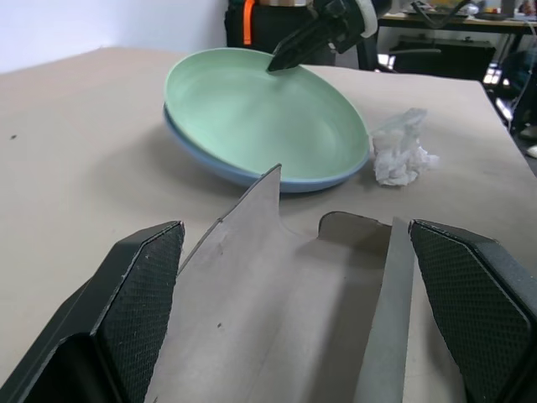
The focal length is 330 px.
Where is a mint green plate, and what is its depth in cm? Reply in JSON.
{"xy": [256, 119], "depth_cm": 31.9}
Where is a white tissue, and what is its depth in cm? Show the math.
Position in the image: (401, 159)
Opposite edges: (394, 117), (411, 182)
Size in pixels = √((411 - 394)² + (182 - 117)²) = 67 px
Actual size ≈ 5.9 cm
Distance from the camera = focal length × actual size / size in pixels = 330 × 5.9 / 67 = 29.1 cm
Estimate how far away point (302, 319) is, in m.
0.170
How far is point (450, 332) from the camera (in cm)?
7.9
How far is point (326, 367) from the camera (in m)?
0.152
